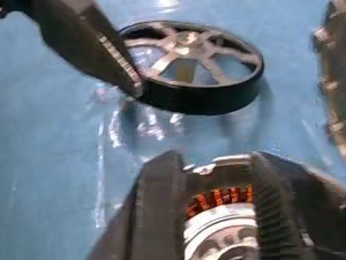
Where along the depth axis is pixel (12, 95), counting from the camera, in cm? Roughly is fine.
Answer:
29 cm
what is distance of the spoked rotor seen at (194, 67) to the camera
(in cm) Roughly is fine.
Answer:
24 cm
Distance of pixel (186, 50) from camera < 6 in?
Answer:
No
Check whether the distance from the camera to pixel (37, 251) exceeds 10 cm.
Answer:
Yes
